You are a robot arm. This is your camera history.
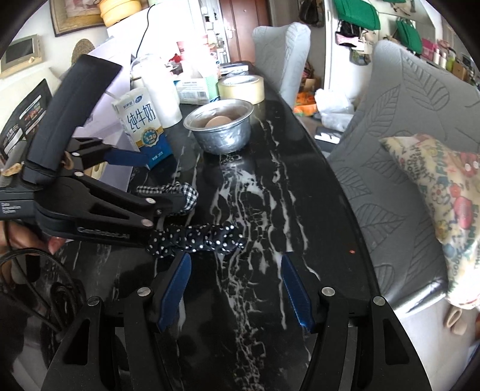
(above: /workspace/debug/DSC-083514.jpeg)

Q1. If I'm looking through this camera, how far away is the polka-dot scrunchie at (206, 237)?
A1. 15.2 centimeters

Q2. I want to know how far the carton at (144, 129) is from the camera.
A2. 22.0 centimeters

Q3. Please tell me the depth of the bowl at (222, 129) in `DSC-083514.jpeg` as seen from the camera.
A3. 20.6 centimeters

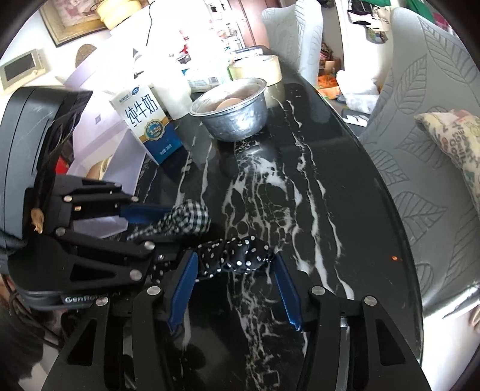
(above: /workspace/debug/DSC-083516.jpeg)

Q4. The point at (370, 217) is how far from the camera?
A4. 12.1 centimeters

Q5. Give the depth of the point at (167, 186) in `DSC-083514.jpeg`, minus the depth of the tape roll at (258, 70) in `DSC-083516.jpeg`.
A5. -7.1 centimeters

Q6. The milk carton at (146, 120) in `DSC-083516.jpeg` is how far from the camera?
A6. 19.7 centimeters

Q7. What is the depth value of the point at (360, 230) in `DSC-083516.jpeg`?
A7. 12.0 centimeters

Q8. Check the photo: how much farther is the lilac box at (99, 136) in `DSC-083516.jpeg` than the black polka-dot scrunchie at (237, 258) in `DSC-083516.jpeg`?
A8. 17.9 centimeters

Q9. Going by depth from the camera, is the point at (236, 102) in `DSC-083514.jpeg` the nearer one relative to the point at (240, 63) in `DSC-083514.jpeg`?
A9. yes

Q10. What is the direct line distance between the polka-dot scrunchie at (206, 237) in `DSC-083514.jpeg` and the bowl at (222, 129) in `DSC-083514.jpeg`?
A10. 12.9 centimeters

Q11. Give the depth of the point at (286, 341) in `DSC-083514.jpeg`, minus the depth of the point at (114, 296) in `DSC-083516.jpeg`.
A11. 3.6 centimeters

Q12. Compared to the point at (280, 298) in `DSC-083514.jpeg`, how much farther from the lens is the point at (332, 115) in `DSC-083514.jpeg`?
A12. 125.7 centimeters

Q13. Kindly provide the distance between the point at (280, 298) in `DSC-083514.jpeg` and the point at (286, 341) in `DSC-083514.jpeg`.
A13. 3.9 centimeters

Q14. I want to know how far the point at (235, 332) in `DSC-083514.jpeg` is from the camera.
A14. 12.6 centimeters

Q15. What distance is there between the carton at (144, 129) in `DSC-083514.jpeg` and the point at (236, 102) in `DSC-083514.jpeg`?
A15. 14.2 centimeters

